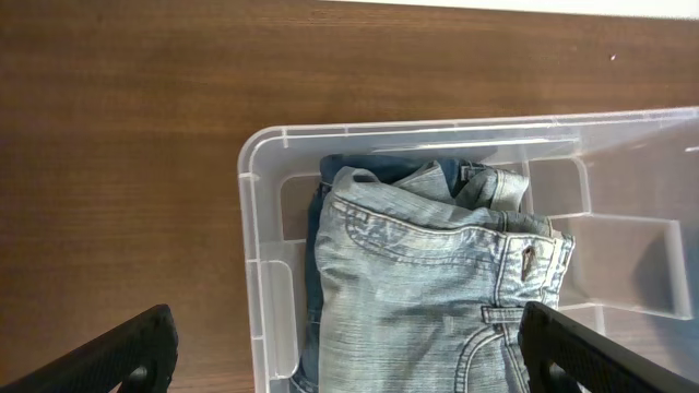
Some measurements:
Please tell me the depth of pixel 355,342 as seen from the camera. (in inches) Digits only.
10.4

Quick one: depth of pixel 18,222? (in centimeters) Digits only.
33.5

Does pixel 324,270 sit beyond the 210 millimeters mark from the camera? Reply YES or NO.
YES

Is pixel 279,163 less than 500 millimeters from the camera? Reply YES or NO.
YES

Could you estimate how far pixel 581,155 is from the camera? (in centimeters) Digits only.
41.5

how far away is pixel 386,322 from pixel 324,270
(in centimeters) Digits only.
6.6

